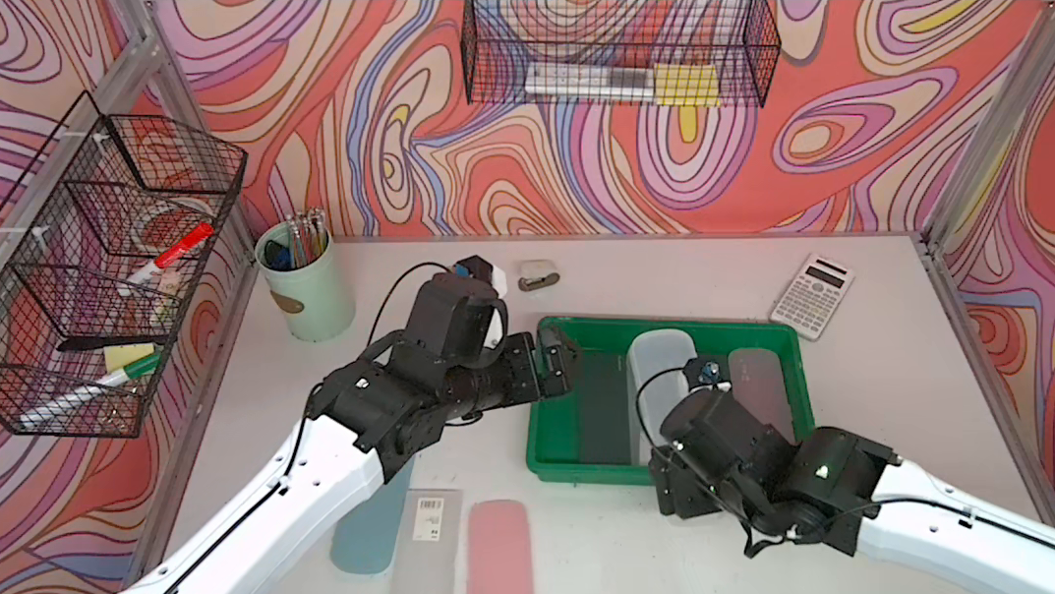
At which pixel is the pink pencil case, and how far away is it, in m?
(501, 534), 0.906 m
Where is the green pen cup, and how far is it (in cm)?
(302, 272), 98.5 cm
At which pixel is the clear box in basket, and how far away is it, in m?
(573, 82), 0.833 m
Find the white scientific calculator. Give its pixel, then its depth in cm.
(808, 307), 111.9 cm
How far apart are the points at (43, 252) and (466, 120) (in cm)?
57.6
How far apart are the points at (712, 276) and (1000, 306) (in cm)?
43.1
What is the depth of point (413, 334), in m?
0.569
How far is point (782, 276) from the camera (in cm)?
117.3
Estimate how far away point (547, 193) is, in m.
1.206
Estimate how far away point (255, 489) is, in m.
0.472
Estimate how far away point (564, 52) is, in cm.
103.5
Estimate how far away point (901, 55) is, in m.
1.022
